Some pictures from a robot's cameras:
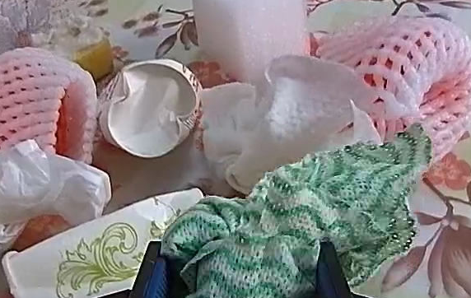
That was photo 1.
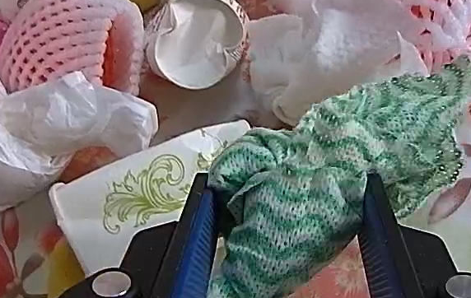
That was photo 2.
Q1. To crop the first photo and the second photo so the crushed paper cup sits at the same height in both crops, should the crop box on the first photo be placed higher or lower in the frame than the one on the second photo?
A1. lower

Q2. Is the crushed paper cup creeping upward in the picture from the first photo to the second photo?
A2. yes

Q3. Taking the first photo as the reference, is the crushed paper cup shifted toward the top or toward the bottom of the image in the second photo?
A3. toward the top

